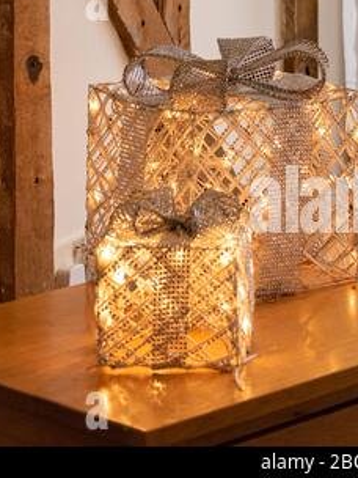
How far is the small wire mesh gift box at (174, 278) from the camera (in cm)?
251.4
